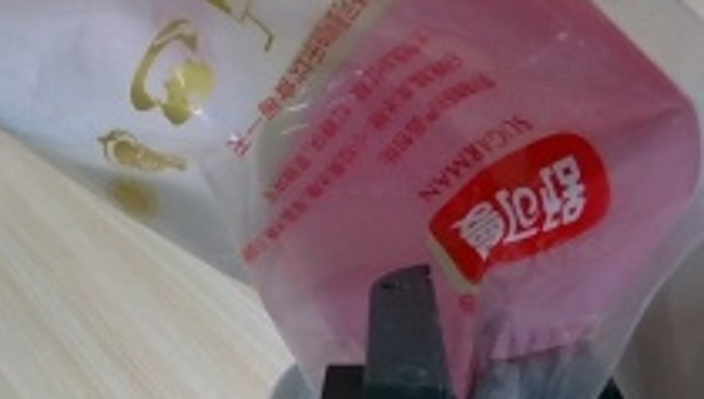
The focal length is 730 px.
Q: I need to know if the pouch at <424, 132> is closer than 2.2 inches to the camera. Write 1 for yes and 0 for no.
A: 0
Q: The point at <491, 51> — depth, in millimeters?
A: 84 millimeters, roughly.
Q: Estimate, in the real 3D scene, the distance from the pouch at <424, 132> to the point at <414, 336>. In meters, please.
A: 0.025 meters
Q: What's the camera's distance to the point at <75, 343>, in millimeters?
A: That's 332 millimeters.
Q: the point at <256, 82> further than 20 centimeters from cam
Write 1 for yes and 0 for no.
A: 0
